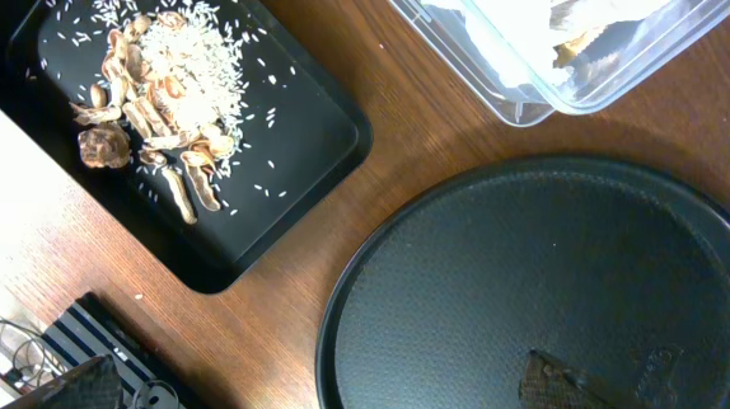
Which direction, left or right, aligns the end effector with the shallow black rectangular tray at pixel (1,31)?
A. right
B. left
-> B
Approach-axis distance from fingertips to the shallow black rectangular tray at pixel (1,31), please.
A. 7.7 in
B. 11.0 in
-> B
